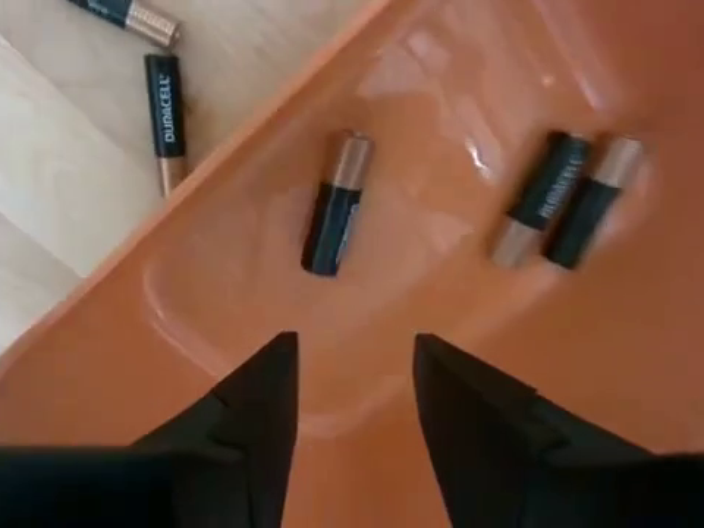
**To retreat from the slim dark battery at (163, 78), should a gripper at the image's centre head left or right in the picture?**
right

**Poking the slim dark battery at (163, 78) so it drifts toward the small battery at (339, 188): right or left side, as the camera sees it?**
left

**Treated as a south-up map, would the small battery at (339, 188) lie to the south of the slim dark battery at (163, 78)?**
no

